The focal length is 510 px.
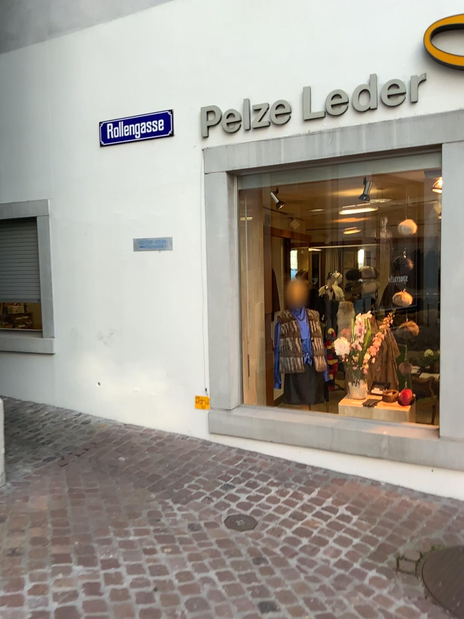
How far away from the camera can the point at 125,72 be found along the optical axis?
4316 millimetres

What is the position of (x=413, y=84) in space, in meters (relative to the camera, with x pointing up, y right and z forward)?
(1.43, 1.16, 3.31)

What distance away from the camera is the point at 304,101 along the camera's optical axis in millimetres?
3637

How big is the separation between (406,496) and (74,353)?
10.1ft

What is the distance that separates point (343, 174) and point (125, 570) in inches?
114

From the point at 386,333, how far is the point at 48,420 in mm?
3038

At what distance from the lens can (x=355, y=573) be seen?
2.55 m

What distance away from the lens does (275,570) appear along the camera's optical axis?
253cm

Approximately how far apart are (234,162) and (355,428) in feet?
7.14

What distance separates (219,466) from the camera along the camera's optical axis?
375 cm

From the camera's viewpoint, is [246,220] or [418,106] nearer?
[418,106]

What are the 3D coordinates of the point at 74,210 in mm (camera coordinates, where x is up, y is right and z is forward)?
(883, -1435, 4668)

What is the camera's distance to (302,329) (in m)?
4.58

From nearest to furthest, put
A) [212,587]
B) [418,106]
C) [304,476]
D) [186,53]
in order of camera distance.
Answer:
[212,587]
[418,106]
[304,476]
[186,53]

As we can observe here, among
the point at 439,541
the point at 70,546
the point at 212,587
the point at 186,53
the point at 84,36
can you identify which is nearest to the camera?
the point at 212,587

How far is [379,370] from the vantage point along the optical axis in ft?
14.5

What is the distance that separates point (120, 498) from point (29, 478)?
655 millimetres

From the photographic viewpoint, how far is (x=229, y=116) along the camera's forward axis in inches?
154

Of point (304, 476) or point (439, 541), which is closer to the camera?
point (439, 541)

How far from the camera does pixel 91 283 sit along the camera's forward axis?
465 cm

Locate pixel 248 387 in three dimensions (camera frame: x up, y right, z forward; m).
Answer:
(-0.70, 0.14, 4.55)

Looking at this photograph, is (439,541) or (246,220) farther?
(246,220)

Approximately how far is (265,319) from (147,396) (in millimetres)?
1273
